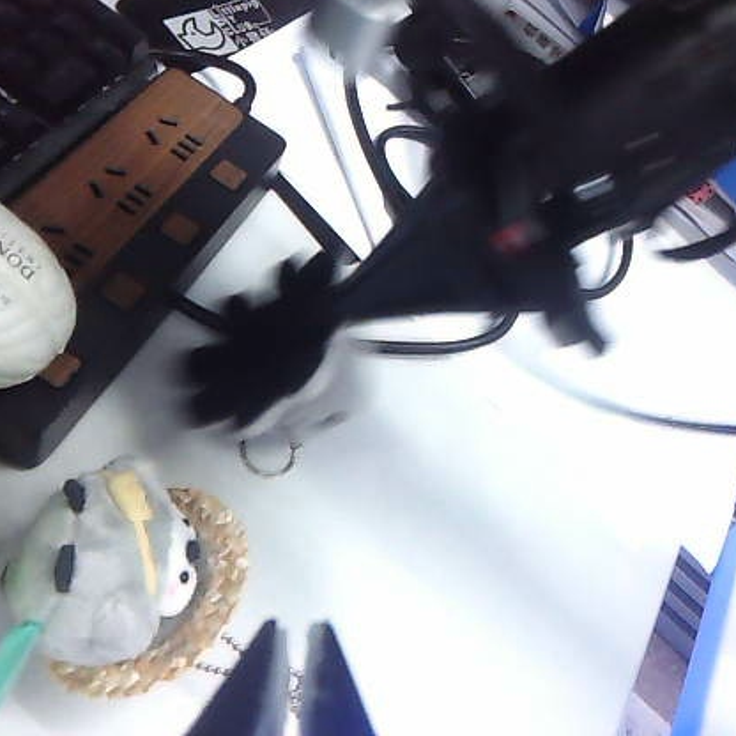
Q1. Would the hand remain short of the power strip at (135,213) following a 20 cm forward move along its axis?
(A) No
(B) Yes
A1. B

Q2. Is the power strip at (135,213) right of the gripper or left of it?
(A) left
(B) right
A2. A

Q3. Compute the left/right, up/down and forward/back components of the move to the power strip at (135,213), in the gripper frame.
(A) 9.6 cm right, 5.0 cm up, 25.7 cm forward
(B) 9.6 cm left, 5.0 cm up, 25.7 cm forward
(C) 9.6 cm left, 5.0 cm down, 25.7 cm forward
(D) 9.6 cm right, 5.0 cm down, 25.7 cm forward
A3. C

